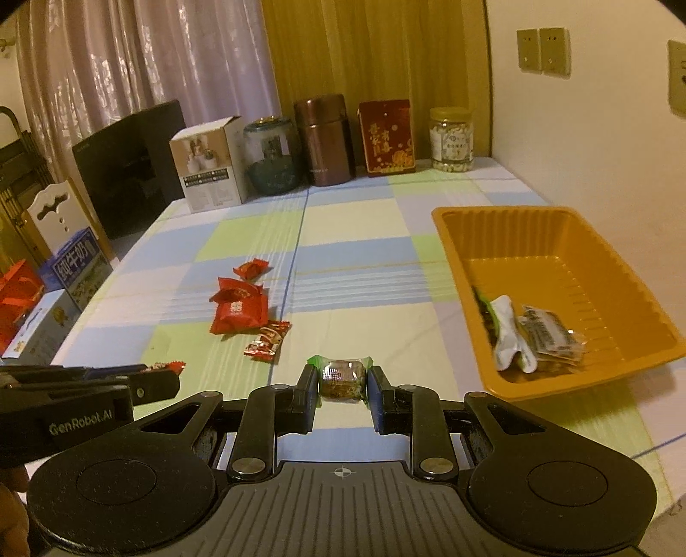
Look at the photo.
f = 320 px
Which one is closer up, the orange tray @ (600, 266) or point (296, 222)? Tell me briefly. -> Between the orange tray @ (600, 266) and point (296, 222), the lens is nearest to the orange tray @ (600, 266).
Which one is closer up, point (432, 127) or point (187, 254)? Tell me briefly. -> Between point (432, 127) and point (187, 254), the lens is nearest to point (187, 254).
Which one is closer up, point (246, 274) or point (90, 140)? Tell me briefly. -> Between point (246, 274) and point (90, 140), the lens is nearest to point (246, 274).
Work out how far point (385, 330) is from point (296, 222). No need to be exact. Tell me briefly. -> Going straight from point (385, 330) to point (296, 222) covers 0.31 m.
